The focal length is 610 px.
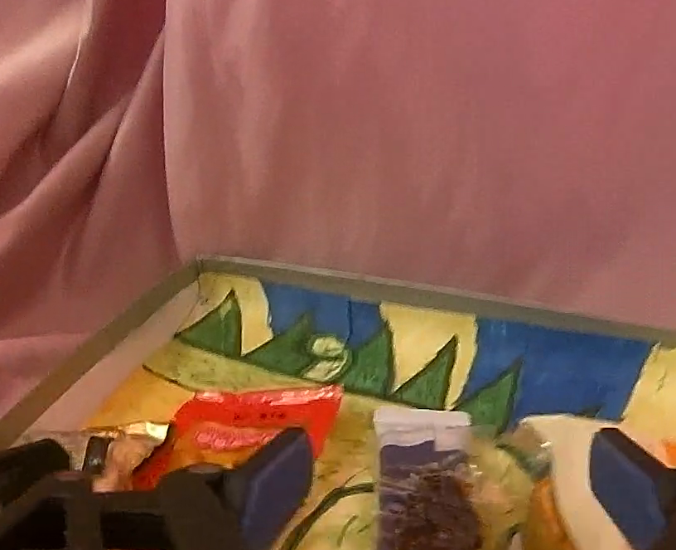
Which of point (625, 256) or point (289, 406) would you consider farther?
point (625, 256)

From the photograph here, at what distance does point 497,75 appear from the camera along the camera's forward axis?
0.273m

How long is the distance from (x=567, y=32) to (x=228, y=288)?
0.229 m

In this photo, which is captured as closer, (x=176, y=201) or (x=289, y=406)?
(x=289, y=406)

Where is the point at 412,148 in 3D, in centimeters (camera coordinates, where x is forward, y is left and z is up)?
(29.8, -3.6, 6.2)

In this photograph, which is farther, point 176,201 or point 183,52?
point 176,201

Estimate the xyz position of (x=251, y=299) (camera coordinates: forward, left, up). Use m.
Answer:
(0.349, 0.050, -0.014)

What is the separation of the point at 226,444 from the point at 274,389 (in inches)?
2.09

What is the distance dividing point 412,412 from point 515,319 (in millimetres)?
82

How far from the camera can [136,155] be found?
1.101 ft

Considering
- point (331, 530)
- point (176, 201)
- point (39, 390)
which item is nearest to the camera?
point (331, 530)

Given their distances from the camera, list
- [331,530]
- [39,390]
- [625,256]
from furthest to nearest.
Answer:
[625,256] → [39,390] → [331,530]

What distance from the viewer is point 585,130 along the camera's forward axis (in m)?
0.280

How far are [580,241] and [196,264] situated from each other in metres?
0.216

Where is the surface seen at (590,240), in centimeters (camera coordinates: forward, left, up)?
(30.6, -13.3, 1.9)

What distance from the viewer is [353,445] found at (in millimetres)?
253

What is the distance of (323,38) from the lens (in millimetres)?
274

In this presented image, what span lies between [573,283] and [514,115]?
9.9cm

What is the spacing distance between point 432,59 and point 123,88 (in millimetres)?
177

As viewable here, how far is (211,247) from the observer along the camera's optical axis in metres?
0.355

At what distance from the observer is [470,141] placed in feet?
0.954

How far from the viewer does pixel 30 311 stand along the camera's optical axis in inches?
12.79

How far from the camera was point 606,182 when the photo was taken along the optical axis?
0.290m
